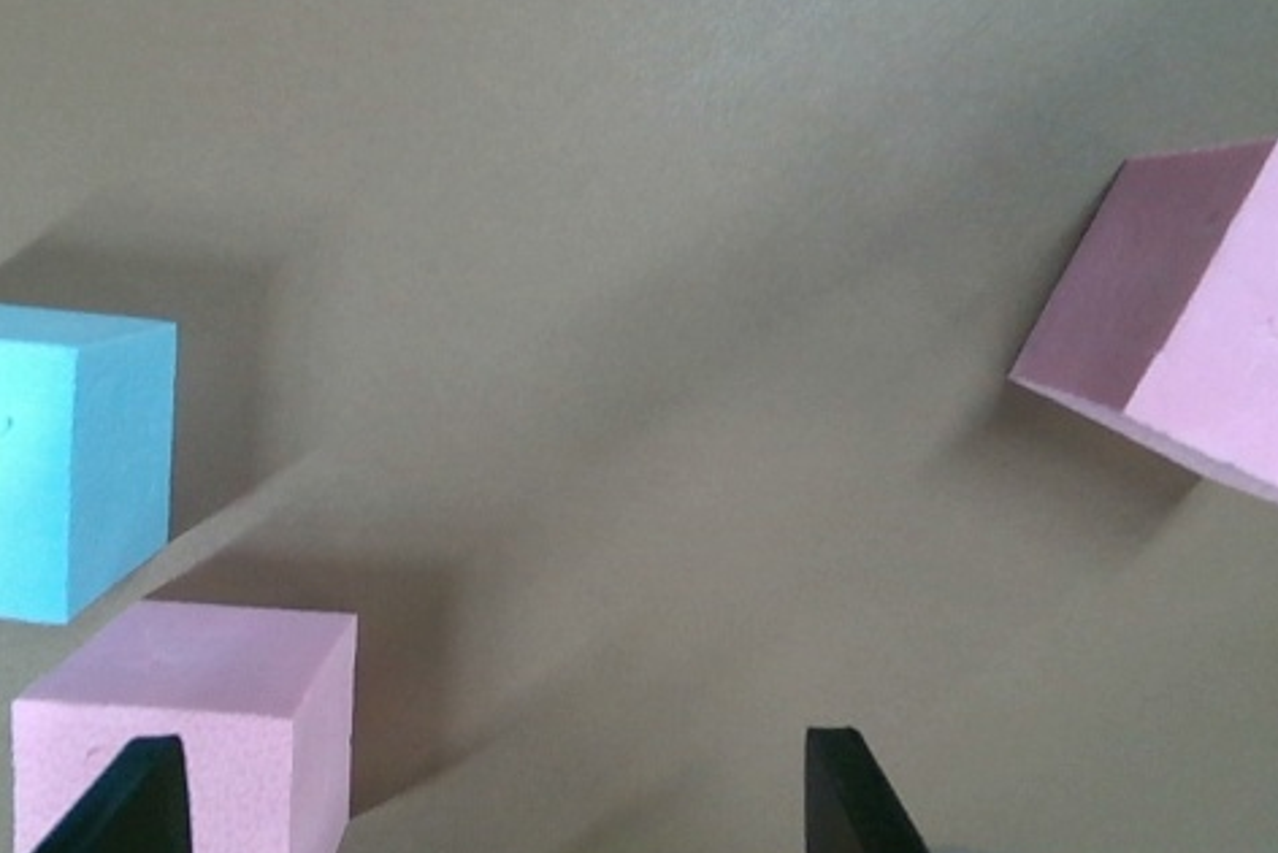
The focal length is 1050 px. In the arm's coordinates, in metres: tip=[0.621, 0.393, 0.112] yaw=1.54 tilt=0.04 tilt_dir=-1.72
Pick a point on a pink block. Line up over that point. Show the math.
Pink block: at (1238, 310)
Where the gripper would land: (539, 548)
Gap right in the image ≈ 0.146 m
Gap up in the image ≈ 0.065 m
Image right, in the arm's axes = (cos(yaw), sin(yaw)) = (cos(1.54), sin(1.54)) = (0.031, 1.000)
Image up, in the arm's axes = (-sin(yaw), cos(yaw)) = (-1.000, 0.031)
Move = gap right * image right + gap up * image up = 0.146 * (0.031, 1.000) + 0.065 * (-1.000, 0.031) = (-0.060, 0.148) m
Target = tip + move = (0.621, 0.393) + (-0.060, 0.148) = (0.561, 0.541) m
Length of the move = sqrt((-0.060)^2 + 0.148^2) = 0.160 m
Lined up to begin with (within 0.02 m)? 0.160 >= 0.02, so no
